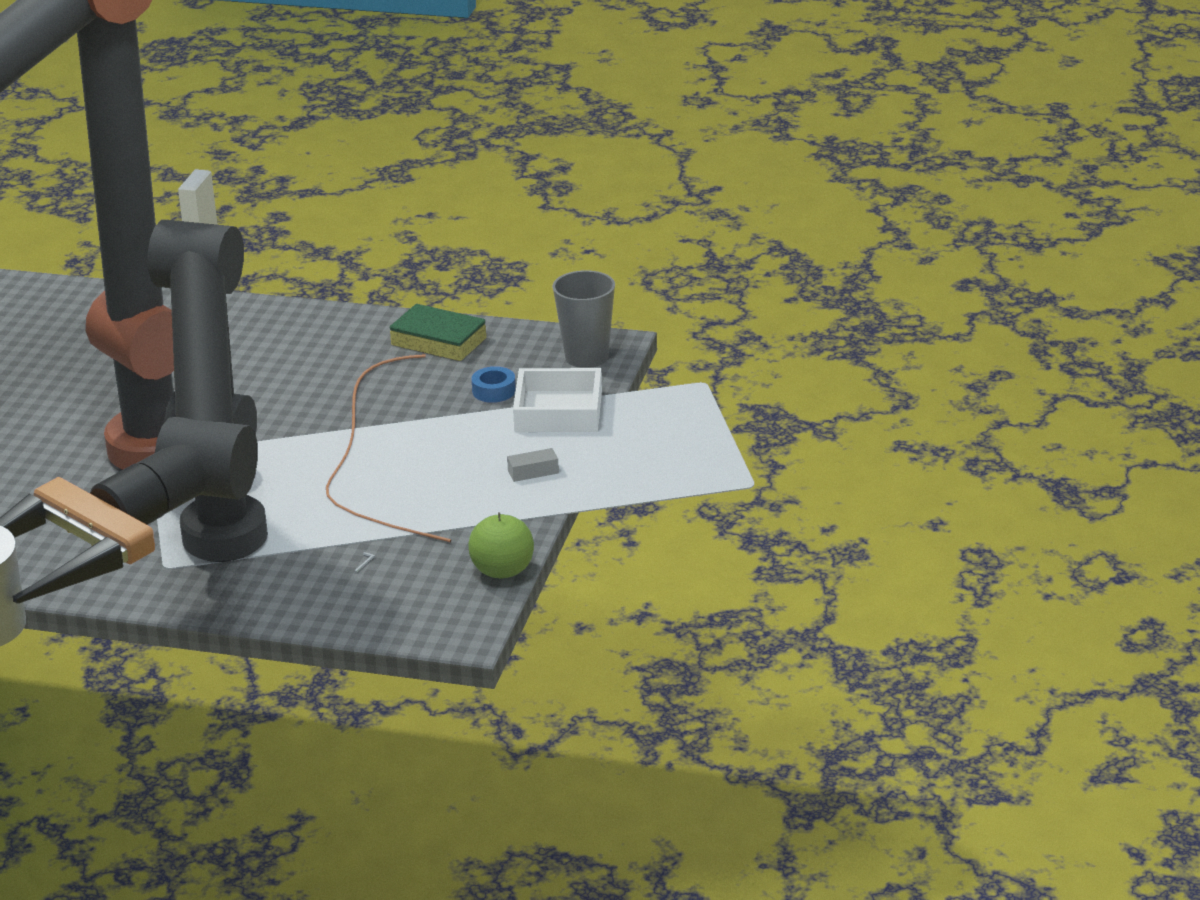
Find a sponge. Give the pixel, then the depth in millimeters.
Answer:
(438, 332), 3294 millimeters

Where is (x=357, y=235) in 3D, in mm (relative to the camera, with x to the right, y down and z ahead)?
(-439, -388, 4992)

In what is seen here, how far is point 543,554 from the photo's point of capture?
9.613 ft

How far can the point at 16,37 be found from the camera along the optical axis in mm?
2766

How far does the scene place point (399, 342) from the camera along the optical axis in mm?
3316

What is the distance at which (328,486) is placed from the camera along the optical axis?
10.013 feet

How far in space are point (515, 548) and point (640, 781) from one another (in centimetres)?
84.8

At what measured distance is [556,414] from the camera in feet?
10.256

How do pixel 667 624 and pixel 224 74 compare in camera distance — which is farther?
pixel 224 74

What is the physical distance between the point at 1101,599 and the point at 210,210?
1.746 metres

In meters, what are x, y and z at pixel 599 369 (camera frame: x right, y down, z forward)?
(-0.001, -0.093, 3.196)

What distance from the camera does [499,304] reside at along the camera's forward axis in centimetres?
475.2

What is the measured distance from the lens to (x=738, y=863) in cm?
347.8

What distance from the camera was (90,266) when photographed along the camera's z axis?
16.155 feet

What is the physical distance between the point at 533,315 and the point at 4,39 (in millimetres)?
2020

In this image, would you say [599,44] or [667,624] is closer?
[667,624]

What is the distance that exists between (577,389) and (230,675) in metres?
0.900

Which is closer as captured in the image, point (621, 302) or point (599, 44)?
point (621, 302)
